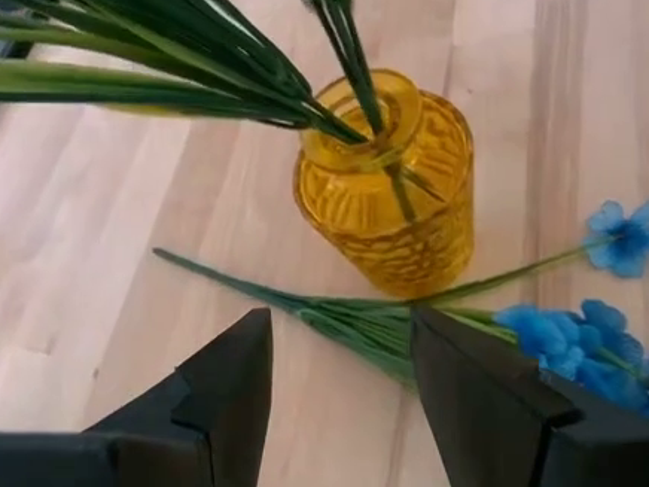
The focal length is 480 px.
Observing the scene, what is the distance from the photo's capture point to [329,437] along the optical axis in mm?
226

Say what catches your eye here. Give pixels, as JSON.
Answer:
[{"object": "yellow glass vase", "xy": [386, 186]}]

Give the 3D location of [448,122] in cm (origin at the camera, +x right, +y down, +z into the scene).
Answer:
(4.6, -4.5, 18.2)

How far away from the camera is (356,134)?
0.544ft

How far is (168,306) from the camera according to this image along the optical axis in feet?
0.971

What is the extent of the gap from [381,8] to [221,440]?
35.9 centimetres

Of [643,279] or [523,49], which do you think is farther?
[523,49]

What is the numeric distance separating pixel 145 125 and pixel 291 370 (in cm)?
25.9

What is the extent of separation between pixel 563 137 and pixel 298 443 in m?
0.204

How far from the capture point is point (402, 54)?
0.328 m

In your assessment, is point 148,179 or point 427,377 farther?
point 148,179

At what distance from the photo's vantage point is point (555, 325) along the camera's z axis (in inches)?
7.19

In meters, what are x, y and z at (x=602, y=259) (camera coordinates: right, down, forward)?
(0.123, 0.007, 0.221)

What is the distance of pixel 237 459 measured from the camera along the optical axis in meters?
0.076

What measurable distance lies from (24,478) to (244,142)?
323mm

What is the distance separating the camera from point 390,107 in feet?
0.561

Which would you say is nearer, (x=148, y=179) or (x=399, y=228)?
(x=399, y=228)

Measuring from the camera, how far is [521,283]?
229mm
